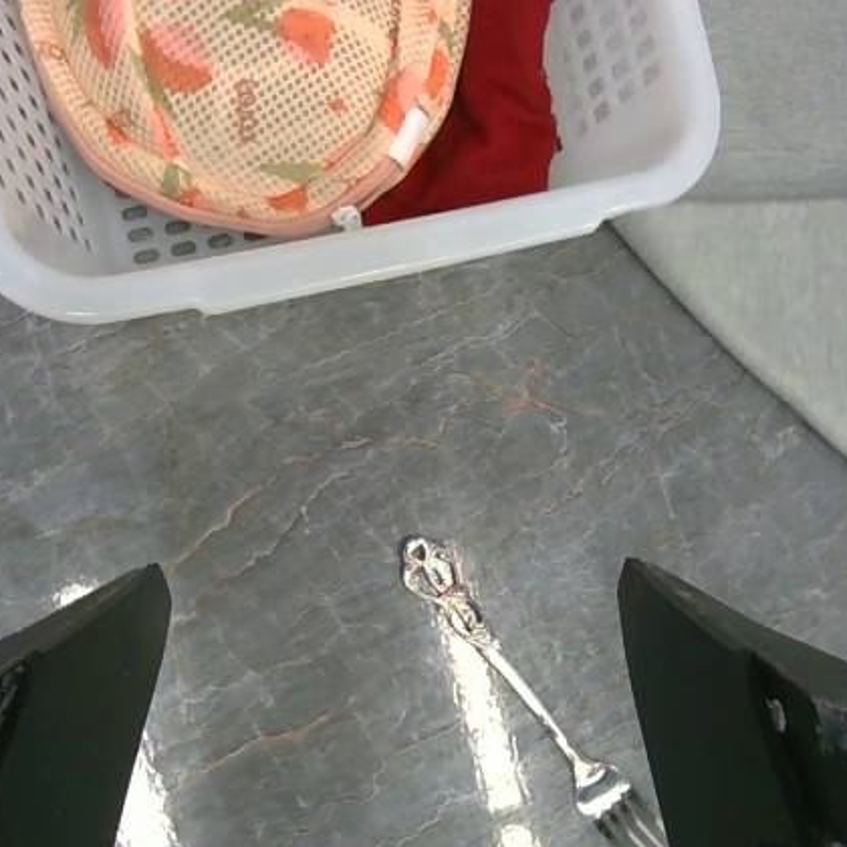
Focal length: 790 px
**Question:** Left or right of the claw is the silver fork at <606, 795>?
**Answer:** Right

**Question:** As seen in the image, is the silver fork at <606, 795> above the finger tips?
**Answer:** Nope

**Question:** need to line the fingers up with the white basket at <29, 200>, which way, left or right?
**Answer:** Left

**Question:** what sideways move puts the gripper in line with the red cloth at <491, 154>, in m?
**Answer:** 0.040 m right

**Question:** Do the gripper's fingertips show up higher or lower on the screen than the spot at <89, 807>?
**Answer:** Higher

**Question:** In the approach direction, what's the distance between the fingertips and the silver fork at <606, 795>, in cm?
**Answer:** 4.4 cm

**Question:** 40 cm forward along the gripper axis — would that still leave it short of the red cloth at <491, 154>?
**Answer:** Nope

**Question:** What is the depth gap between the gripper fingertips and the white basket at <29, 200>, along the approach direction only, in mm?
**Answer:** 160 mm

